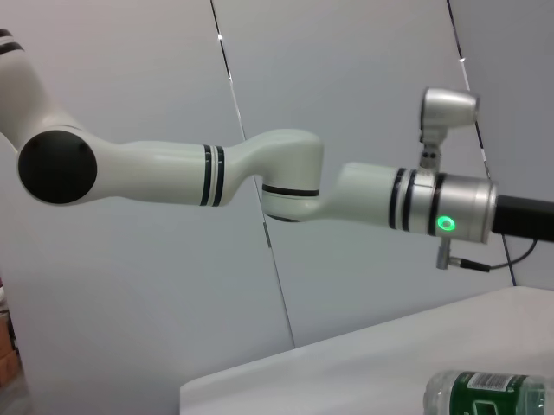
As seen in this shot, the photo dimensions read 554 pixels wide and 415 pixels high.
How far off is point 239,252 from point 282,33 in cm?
37.3

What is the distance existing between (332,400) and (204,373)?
30.9 cm

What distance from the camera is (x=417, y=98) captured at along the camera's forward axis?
91.4 centimetres

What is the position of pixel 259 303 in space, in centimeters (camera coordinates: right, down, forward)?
(-4.0, 15.8, 87.6)

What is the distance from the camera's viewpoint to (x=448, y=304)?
0.916 metres

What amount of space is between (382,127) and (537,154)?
244 mm

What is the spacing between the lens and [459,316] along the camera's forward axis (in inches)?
32.80

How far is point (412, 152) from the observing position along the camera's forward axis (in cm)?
91.3

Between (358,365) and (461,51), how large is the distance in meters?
0.573

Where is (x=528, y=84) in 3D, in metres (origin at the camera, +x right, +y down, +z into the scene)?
(0.366, -0.186, 0.790)

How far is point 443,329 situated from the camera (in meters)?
0.779

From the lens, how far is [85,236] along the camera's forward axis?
82.4 centimetres

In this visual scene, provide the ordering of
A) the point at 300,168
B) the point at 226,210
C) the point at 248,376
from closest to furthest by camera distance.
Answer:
the point at 300,168, the point at 248,376, the point at 226,210

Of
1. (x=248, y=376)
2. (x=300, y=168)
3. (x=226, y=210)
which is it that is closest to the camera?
(x=300, y=168)

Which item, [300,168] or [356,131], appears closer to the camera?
[300,168]

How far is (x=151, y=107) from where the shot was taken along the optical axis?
0.842m

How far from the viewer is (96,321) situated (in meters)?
0.821

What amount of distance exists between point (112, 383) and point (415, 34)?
0.764 metres

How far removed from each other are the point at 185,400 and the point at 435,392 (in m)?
0.416

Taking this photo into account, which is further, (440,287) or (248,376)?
(440,287)

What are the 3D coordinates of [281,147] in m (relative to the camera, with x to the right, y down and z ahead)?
(-0.001, -0.058, 0.497)

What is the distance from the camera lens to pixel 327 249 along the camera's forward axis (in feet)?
2.928

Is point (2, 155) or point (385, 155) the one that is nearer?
point (2, 155)
